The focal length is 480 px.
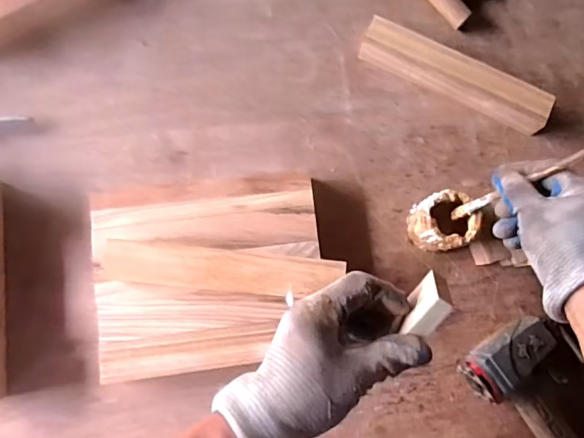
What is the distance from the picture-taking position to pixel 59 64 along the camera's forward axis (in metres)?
0.640

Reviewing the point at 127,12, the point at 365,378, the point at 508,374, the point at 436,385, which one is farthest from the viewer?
the point at 127,12

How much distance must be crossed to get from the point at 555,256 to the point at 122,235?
445 millimetres

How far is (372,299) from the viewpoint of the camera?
37.7cm

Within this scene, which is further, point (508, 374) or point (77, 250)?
point (77, 250)

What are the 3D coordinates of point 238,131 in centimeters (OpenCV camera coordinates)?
(-6.4, -11.1, 62.4)

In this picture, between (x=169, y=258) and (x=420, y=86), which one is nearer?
(x=169, y=258)

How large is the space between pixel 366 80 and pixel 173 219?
0.986ft

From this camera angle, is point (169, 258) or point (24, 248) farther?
point (24, 248)

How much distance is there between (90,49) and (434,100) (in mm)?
442

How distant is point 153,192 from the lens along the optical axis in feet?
1.919

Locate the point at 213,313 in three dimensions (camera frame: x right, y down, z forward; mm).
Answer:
(-85, 106, 554)

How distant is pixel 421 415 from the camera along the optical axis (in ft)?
1.848

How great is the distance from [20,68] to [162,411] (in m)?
0.454

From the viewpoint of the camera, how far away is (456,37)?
0.621 meters

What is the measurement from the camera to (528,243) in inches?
15.55

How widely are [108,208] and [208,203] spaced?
112 millimetres

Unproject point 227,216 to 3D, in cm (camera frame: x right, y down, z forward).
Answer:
(-7.1, -0.3, 57.1)

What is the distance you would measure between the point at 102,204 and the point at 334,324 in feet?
1.117

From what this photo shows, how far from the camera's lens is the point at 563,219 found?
38.1 cm

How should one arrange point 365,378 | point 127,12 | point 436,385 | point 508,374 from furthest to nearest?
point 127,12
point 436,385
point 508,374
point 365,378

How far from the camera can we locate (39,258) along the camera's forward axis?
61.6 cm

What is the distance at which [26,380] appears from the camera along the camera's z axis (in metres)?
0.599
